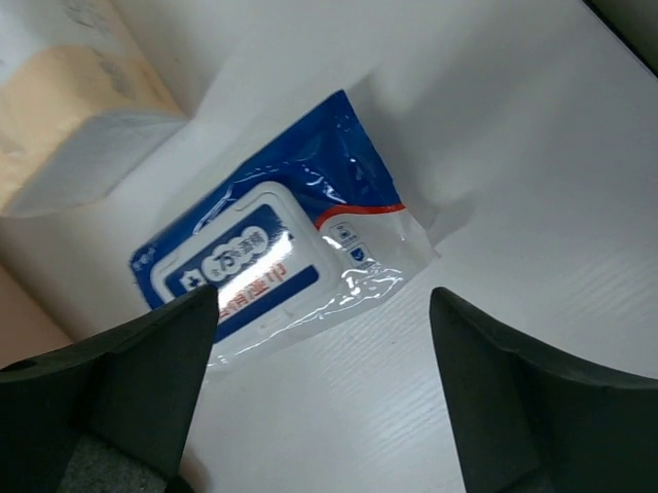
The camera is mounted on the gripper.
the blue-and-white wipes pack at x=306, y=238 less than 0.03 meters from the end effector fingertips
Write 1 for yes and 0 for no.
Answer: 0
